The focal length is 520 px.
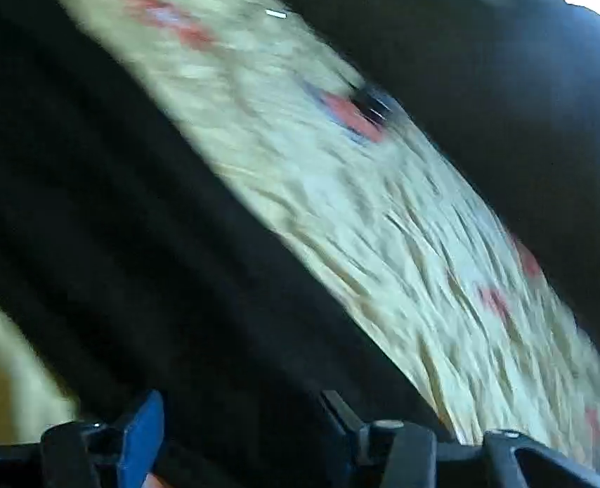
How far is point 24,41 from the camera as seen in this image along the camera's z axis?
9.61 inches

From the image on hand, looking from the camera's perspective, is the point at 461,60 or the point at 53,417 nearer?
the point at 53,417

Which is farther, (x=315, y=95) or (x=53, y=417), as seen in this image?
(x=315, y=95)

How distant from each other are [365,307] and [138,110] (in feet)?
0.577

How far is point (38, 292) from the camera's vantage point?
156 mm

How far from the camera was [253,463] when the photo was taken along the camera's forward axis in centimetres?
17.0

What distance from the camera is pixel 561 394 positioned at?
518mm

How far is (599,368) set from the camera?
0.813 metres

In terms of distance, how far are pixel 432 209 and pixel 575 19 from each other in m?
0.853

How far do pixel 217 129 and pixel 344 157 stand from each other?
0.562 ft

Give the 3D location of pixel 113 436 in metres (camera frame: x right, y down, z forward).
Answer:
(-0.036, 0.037, 0.093)

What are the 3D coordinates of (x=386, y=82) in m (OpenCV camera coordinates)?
(0.212, -0.386, 1.207)

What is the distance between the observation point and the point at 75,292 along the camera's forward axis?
16.7 cm

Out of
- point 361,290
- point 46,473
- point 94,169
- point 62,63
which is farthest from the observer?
point 361,290

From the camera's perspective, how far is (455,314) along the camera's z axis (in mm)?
419

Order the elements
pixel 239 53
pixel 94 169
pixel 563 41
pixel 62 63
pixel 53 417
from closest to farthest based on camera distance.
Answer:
pixel 53 417 < pixel 94 169 < pixel 62 63 < pixel 239 53 < pixel 563 41

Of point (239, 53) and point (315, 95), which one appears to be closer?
point (239, 53)

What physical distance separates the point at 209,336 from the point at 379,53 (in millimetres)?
1129

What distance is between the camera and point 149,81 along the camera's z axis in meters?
0.326

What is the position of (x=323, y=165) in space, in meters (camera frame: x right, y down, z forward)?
(0.020, -0.065, 0.431)

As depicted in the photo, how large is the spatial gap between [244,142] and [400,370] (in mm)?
185

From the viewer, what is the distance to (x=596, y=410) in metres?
0.651

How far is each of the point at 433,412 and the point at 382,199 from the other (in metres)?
0.235
